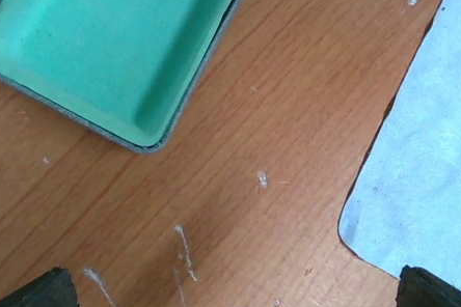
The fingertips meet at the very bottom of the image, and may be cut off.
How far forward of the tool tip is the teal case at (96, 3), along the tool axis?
7.6 centimeters

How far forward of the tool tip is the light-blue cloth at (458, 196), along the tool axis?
7.5 centimeters

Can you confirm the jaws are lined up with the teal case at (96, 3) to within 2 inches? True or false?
False

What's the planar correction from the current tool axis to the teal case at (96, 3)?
4.9 centimeters to the left, then 5.7 centimeters up

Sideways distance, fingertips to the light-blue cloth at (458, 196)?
9.4 centimeters to the right

